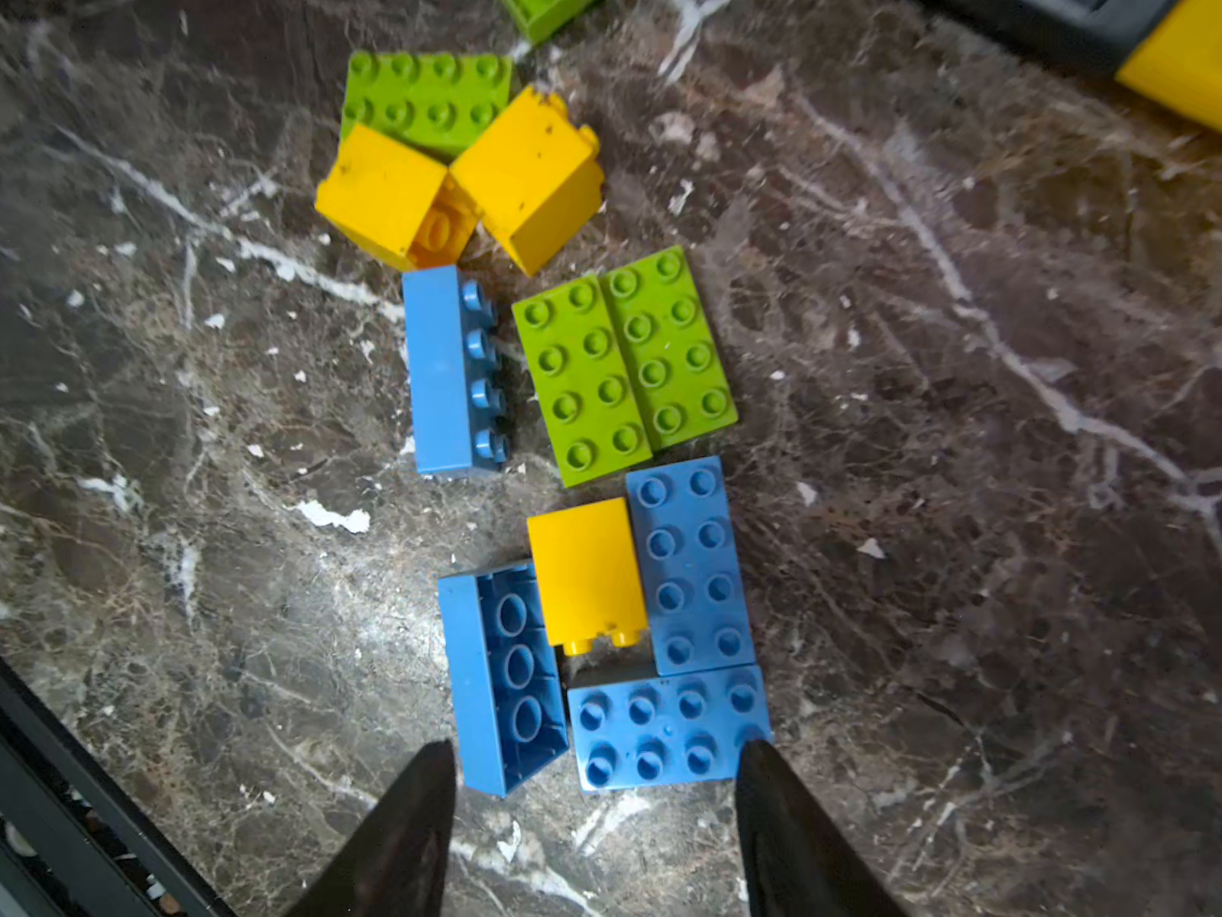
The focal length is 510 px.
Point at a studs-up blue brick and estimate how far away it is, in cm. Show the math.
Pixel: (664, 730)
Endpoints: (574, 744), (769, 717)
Span in pixels = sqrt((769 - 574)^2 + (744 - 717)^2) = 197 px
Real span ≈ 6.4 cm
Distance = focal length * real span / span in pixels = 510 * 6.4 / 197 = 16.6 cm
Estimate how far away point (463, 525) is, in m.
0.199
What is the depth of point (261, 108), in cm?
21.8
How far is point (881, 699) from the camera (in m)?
0.178
